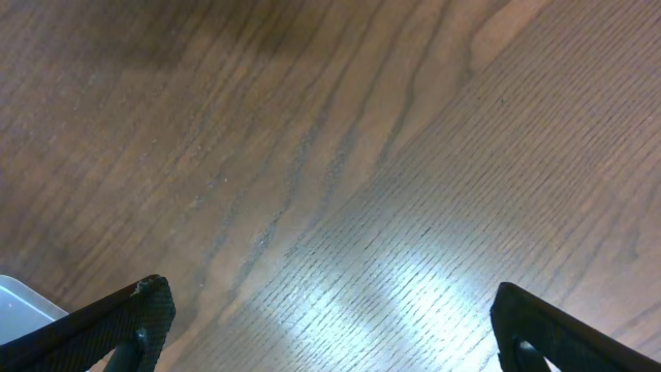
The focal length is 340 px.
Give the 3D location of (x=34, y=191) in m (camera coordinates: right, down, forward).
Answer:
(-0.168, 0.004, 0.190)

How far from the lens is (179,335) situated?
21.7 centimetres

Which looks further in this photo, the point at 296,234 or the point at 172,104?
the point at 296,234

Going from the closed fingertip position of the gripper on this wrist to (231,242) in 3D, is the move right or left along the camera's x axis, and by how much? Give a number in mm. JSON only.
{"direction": "left", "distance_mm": 59}

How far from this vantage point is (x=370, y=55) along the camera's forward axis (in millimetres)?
189

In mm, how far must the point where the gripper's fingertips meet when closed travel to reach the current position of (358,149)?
121

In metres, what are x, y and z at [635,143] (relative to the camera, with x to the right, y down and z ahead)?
(0.199, -0.027, 0.214)

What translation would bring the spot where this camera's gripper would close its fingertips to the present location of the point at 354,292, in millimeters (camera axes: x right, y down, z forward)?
(18, 36, 125)

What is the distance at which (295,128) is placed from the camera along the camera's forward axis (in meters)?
0.195

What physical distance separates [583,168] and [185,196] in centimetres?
25.1

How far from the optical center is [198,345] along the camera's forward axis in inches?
8.64

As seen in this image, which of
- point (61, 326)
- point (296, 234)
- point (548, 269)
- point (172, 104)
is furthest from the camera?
point (548, 269)

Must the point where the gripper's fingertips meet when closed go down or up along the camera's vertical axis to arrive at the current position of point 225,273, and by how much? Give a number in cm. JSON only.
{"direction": "down", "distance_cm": 2.1}

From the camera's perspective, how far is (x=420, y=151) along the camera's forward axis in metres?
0.203

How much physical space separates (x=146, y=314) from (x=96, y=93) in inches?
5.94

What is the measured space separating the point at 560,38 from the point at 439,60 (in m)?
0.074

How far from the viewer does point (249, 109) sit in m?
0.190

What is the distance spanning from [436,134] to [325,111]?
0.224 feet

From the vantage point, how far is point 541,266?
8.95 inches

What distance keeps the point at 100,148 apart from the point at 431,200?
19.7 centimetres

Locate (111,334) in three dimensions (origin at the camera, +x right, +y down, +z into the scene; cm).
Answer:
(-4.7, 3.3, 7.3)

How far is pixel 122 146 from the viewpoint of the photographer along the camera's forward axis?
18.9 centimetres

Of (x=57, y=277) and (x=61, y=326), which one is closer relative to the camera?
(x=61, y=326)

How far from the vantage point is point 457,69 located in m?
0.195

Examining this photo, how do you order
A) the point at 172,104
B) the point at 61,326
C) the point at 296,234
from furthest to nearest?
the point at 296,234 > the point at 172,104 > the point at 61,326

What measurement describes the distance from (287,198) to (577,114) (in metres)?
0.187
